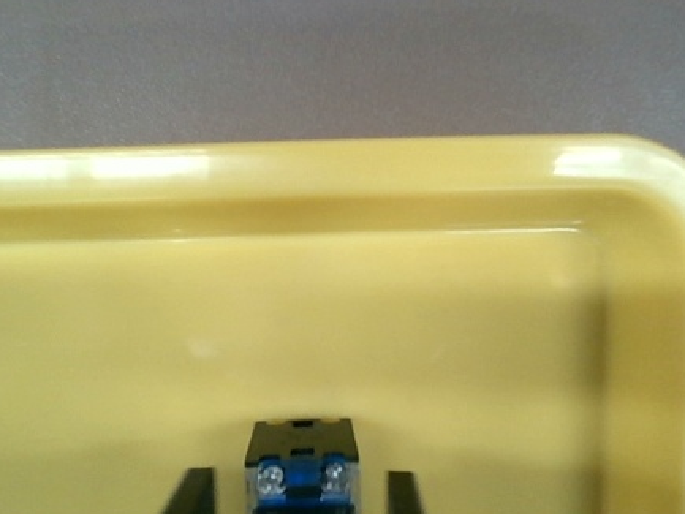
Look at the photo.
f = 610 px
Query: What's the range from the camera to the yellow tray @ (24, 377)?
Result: 185 millimetres
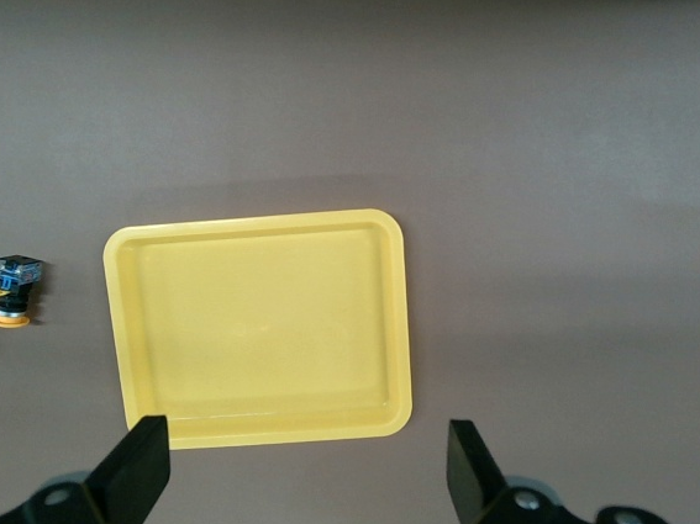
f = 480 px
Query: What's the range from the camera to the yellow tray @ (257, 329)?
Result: 566 millimetres
